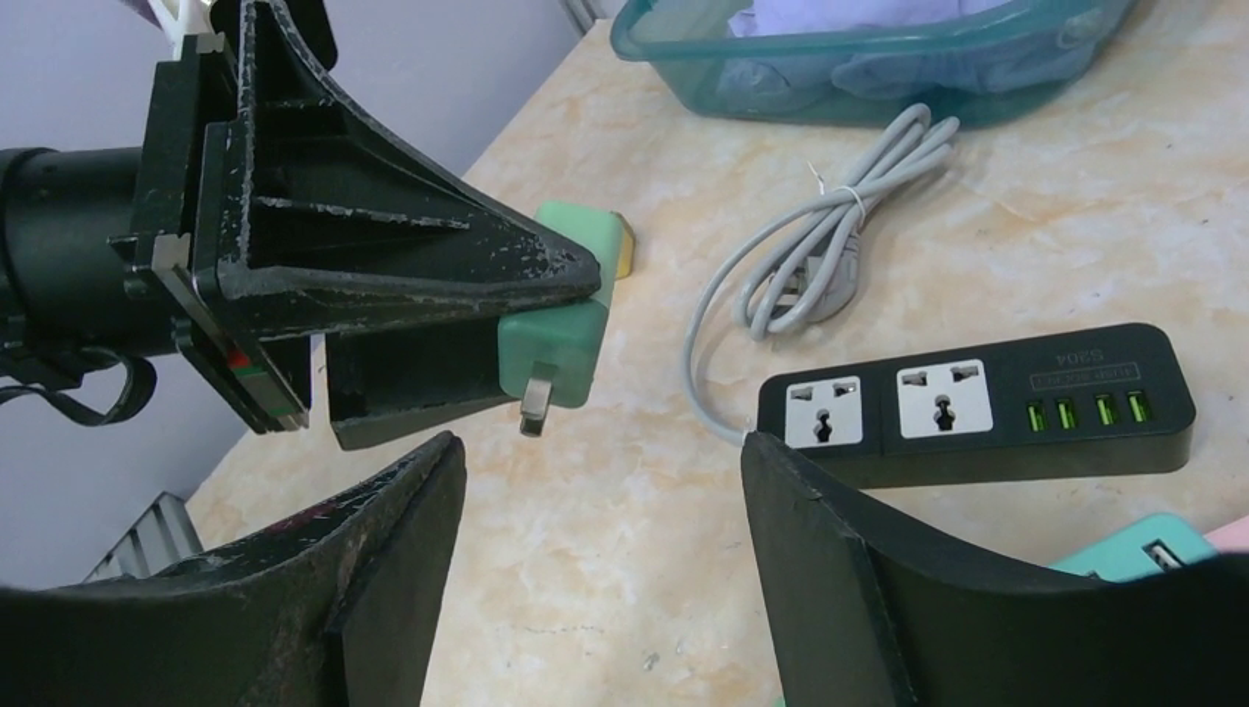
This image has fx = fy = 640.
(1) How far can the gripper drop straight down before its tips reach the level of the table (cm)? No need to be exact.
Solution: around 17 cm
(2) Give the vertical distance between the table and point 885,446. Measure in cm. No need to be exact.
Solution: around 3 cm
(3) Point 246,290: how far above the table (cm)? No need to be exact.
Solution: around 24 cm
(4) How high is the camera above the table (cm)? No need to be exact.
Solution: around 28 cm
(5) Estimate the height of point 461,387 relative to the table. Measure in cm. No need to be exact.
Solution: around 17 cm
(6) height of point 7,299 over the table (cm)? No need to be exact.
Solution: around 26 cm
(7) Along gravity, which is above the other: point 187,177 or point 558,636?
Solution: point 187,177
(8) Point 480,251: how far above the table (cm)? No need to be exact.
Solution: around 21 cm
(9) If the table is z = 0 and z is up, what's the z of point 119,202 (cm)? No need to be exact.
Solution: around 26 cm
